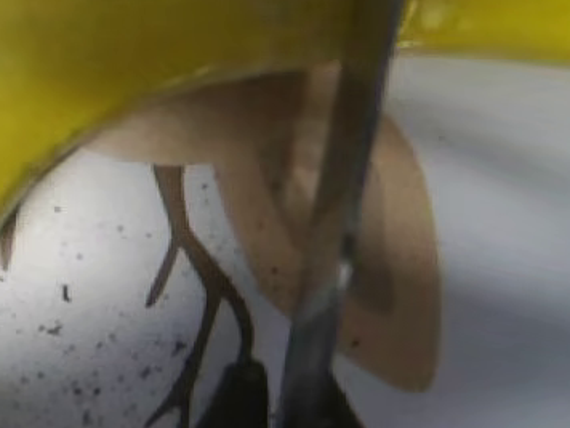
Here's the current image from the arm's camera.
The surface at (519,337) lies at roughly 14.9cm from the camera.
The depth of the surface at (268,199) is 13.4cm.
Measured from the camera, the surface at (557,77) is 14.4cm away.
